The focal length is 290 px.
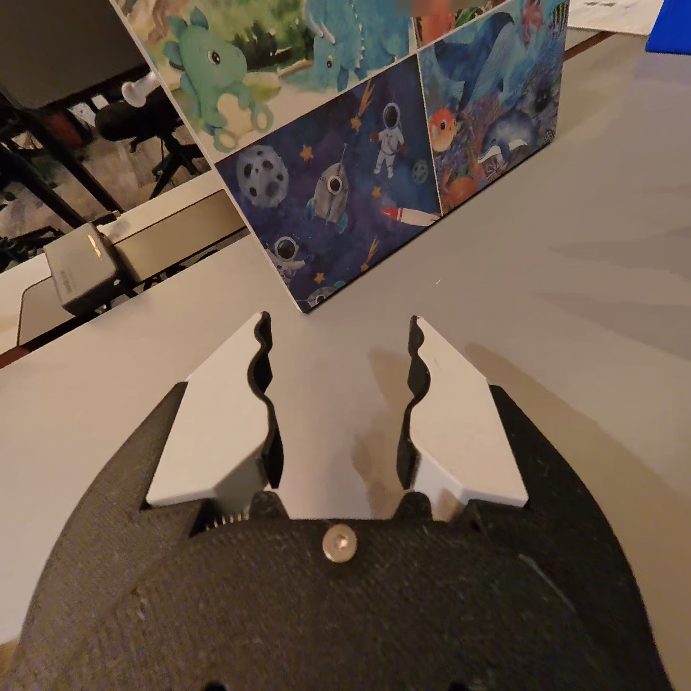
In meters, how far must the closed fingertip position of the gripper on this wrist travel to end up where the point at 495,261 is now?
0.14

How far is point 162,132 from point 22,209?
66.33 inches

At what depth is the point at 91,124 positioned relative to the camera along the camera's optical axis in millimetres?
2848

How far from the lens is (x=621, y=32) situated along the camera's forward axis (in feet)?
1.22

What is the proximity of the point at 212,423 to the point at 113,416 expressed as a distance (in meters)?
0.20

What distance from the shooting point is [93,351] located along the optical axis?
0.25 m

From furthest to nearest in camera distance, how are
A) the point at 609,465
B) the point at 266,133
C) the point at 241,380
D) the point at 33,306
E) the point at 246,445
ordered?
the point at 33,306 > the point at 266,133 > the point at 609,465 > the point at 241,380 > the point at 246,445

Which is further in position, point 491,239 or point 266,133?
point 491,239

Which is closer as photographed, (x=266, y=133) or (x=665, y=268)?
(x=266, y=133)

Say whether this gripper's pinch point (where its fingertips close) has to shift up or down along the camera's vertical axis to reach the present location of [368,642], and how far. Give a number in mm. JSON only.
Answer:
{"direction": "down", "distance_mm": 55}

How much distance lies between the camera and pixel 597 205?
0.23 m

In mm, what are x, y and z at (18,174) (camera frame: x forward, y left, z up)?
(1256, 1416, 740)

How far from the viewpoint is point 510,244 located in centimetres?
22.7

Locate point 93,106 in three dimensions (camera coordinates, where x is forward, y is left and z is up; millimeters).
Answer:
(1520, 1322, 1252)

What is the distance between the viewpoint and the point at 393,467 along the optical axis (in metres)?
0.16

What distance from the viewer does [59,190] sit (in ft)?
7.57

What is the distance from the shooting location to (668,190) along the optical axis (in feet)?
0.73

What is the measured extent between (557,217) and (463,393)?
229 millimetres

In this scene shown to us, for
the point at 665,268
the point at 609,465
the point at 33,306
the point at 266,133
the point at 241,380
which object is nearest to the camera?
the point at 241,380

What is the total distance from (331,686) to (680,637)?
0.16 meters

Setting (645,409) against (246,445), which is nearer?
(246,445)

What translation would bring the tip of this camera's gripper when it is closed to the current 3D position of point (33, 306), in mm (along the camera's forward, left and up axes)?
(154, 330, 27)

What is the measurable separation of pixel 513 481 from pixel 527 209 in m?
0.26

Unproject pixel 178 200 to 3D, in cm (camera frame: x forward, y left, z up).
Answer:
(36.9, 21.3, 18.4)

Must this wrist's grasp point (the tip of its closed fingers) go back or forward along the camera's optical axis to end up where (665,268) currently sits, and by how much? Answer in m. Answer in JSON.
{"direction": "forward", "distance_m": 0.038}

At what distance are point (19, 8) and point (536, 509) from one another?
10.25 inches

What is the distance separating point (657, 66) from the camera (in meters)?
0.32
